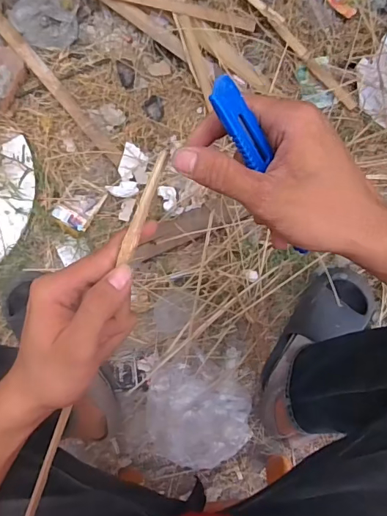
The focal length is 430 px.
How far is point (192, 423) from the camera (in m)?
0.757
